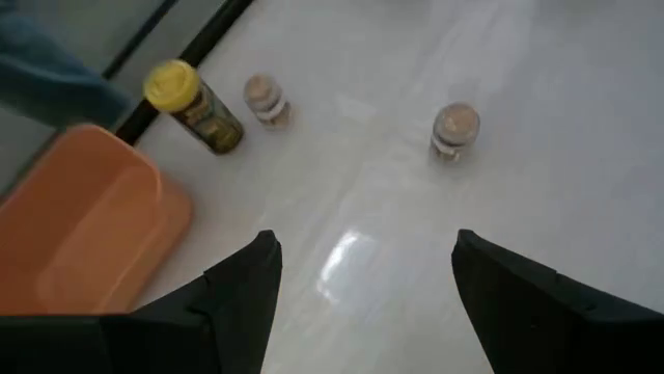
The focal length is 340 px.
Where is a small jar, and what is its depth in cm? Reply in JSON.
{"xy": [266, 100], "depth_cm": 34.8}
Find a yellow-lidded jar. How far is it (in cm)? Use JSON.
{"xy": [178, 94], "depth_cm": 30.1}
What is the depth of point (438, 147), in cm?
32.7
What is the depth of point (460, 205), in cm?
33.4
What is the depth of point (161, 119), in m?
0.434
